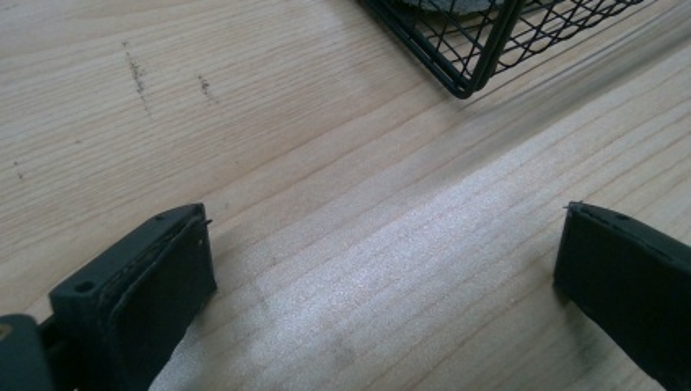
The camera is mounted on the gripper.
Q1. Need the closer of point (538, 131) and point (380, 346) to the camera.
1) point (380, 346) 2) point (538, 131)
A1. 1

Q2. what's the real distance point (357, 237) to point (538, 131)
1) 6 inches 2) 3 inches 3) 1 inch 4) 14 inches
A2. 2

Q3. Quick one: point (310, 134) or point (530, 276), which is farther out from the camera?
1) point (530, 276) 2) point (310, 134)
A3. 2

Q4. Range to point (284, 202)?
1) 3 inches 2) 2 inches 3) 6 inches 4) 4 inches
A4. 4

